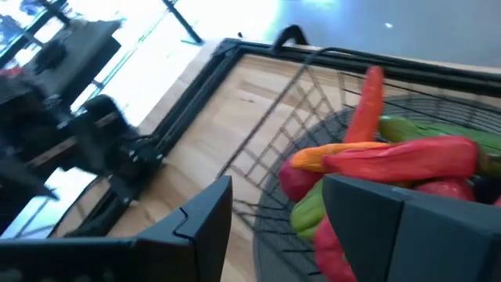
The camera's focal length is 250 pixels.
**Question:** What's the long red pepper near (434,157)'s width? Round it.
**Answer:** 3cm.

